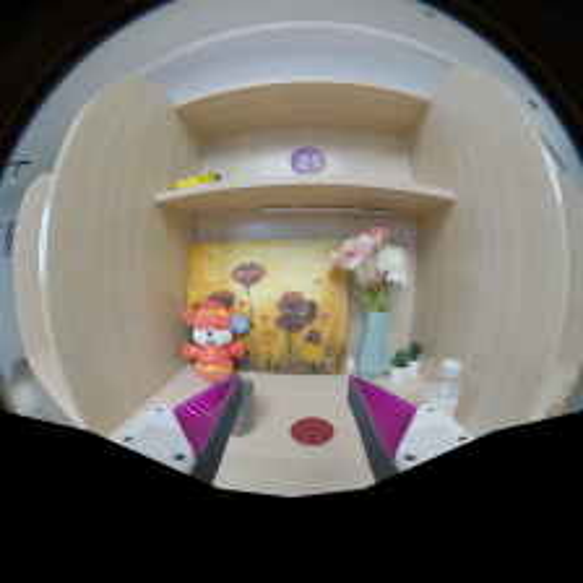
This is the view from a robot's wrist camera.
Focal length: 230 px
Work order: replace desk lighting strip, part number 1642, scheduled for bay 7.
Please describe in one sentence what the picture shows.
The picture shows a light wooden desk cubicle holding a plush toy, a floral painting, a vase of flowers and other small items, with two gripper fingers in the foreground.
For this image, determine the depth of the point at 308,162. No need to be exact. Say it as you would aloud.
Sixty-six centimetres
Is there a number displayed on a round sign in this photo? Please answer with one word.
Yes
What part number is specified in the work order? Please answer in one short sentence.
The specified part number is 1642.
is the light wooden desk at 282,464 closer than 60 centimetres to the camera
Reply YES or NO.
YES
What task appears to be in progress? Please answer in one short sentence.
An open gripper appears to be positioned over the desk, possibly to handle an item such as the grey cup or the red disc.
